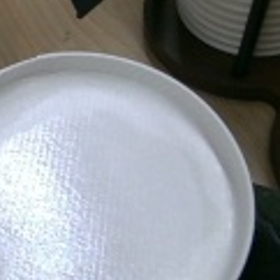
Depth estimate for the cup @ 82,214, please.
About 82 millimeters
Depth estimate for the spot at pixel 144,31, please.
About 275 millimeters
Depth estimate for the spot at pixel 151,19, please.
About 274 millimeters
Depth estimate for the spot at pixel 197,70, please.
About 255 millimeters
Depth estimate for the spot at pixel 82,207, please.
About 83 millimeters
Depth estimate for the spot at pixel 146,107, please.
About 95 millimeters
